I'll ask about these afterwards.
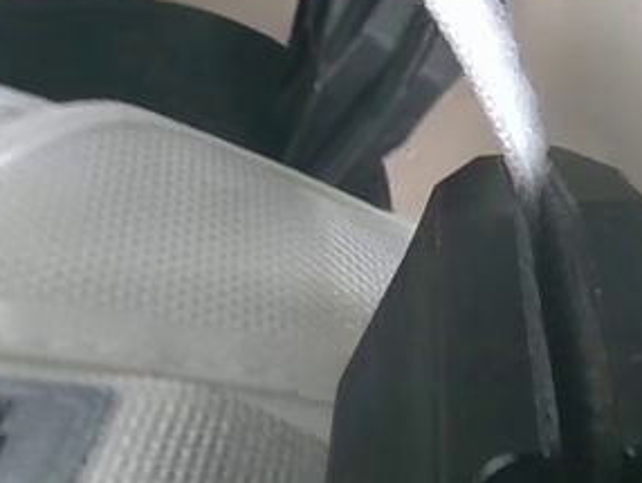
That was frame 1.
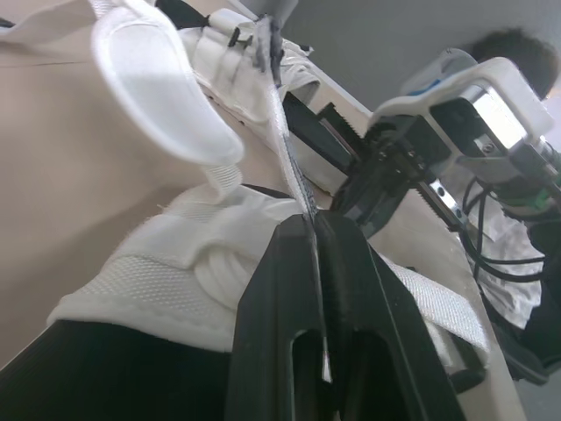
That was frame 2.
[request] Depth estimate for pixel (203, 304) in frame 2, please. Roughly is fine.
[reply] It's 9cm away.
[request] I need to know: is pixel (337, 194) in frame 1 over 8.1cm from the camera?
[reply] Yes
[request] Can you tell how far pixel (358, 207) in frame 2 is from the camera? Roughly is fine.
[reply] It's 20cm away.
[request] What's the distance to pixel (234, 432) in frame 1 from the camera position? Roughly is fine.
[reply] Roughly 8cm from the viewpoint.
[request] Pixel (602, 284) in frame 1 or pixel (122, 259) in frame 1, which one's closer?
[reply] Going with pixel (602, 284) in frame 1.
